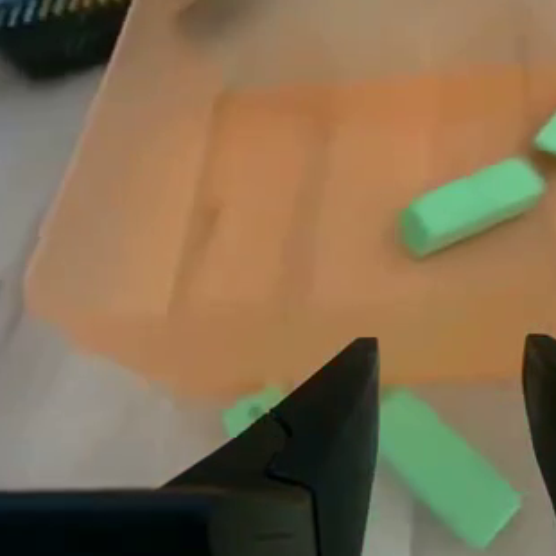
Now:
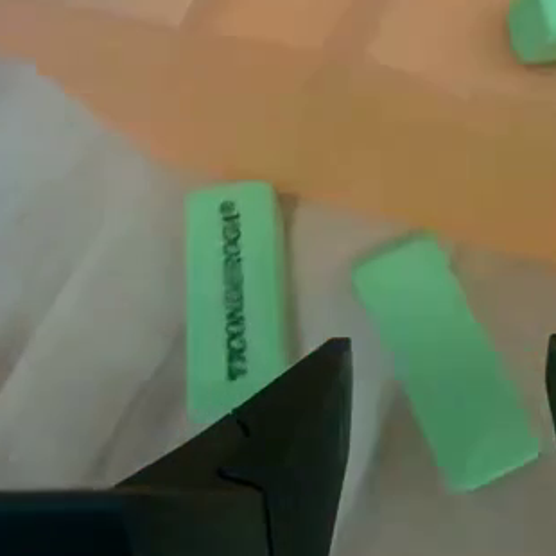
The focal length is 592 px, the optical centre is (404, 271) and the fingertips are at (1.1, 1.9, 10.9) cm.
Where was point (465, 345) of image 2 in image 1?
[448, 445]
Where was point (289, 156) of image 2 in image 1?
[277, 365]
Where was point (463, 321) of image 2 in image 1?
[441, 431]
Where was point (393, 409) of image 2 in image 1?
[416, 513]
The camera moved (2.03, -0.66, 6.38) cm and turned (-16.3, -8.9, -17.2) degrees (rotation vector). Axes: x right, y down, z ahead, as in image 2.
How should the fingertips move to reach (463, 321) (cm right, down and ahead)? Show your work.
Same point in image 1: (441, 431)
Lens distortion: small
With the camera's turn undone = (441, 431) rotated by (16.3, 8.9, 17.2) degrees = (507, 279)
Shift in x = 507 - 463 = 44 px
Pixels from centre = 507 - 404 = 103 px
Depth = (focal length · move right - pixels from centre · move ahead) / shift = (592 · 2.03 - 103 · 6.38) / 44 = (1201.76 - 657.14) / 44 = 544.62 / 44 = 12.4 cm
Right of the camera = (x - centre x) · depth / focal length = (463 - 404) · 12.4 / 592 = 1.2 cm
Down from the camera = (y - centre y) · depth / focal length = (321 - 271) · 12.4 / 592 = 1.0 cm
From the fingertips = (right, down, depth) - fingertips = (1.2, 1.0, 12.4) - (1.1, 1.9, 10.9) = (0.1, -0.9, 1.5) cm
Is that point where the fingertips would close? no
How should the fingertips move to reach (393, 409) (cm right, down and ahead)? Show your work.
Same point in image 1: (416, 513)
Lens distortion: small
With the camera's turn undone = (416, 513) rotated by (16.3, 8.9, 17.2) degrees = (460, 342)
Shift in x = 460 - 393 = 67 px
Pixels from centre = 460 - 404 = 56 px
Depth = (focal length · move right - pixels from centre · move ahead) / shift = (592 · 2.03 - 56 · 6.38) / 67 = (1201.76 - 357.28) / 67 = 844.48 / 67 = 12.6 cm
Right of the camera = (x - centre x) · depth / focal length = (393 - 404) · 12.6 / 592 = -0.2 cm
Down from the camera = (y - centre y) · depth / focal length = (409 - 271) · 12.6 / 592 = 2.9 cm
From the fingertips = (right, down, depth) - fingertips = (-0.2, 2.9, 12.6) - (1.1, 1.9, 10.9) = (-1.3, 1.0, 1.7) cm
Is that point where the fingertips would close? maybe
